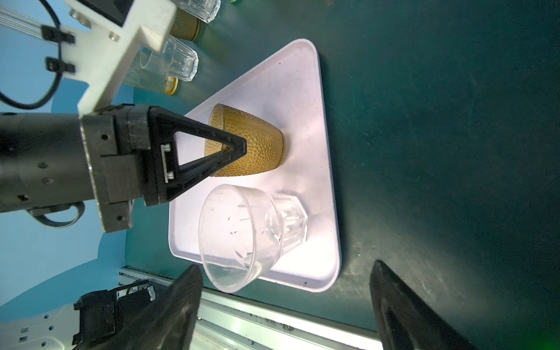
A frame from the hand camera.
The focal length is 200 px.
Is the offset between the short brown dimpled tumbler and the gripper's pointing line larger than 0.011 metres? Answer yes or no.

Yes.

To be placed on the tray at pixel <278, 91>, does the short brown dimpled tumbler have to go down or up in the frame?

Up.

